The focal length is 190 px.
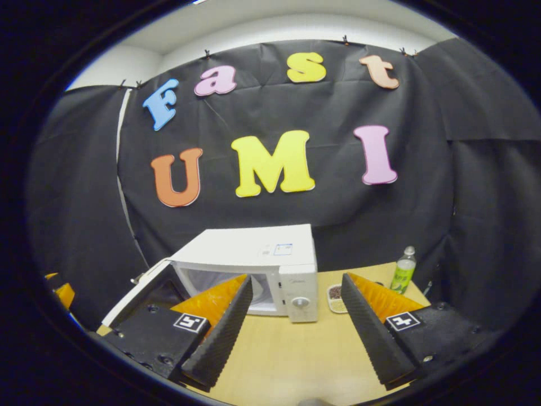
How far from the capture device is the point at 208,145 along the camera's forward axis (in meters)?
0.795

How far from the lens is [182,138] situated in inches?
30.84

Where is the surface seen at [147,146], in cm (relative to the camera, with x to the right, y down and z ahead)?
(-64.8, -33.4, 73.7)

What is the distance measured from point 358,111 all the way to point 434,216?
70.4cm

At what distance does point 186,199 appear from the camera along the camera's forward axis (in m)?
0.820

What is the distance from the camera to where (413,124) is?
579 millimetres

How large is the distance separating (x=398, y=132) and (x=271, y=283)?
2.805 feet

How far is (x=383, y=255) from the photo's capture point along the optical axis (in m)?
0.728

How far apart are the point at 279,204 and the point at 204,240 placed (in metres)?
0.374

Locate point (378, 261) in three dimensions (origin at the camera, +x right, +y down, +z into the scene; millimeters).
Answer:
(538, 337, 740)

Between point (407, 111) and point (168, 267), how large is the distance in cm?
117.8

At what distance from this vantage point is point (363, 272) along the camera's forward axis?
1.979 feet

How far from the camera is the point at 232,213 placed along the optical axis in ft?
2.785

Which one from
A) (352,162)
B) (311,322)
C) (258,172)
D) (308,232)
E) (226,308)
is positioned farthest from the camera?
(258,172)

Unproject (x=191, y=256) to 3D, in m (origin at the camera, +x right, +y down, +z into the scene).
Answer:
(-0.230, 0.169, 0.461)

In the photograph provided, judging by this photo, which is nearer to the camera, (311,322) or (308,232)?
(311,322)

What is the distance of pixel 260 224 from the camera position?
0.834m

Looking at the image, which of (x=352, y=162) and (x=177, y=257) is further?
(x=352, y=162)

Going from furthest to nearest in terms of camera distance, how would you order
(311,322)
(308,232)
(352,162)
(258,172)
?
(258,172) > (352,162) > (308,232) > (311,322)

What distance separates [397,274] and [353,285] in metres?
0.476

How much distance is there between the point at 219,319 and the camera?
0.253ft

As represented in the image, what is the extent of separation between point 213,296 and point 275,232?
19.94 inches

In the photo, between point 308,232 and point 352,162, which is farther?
point 352,162
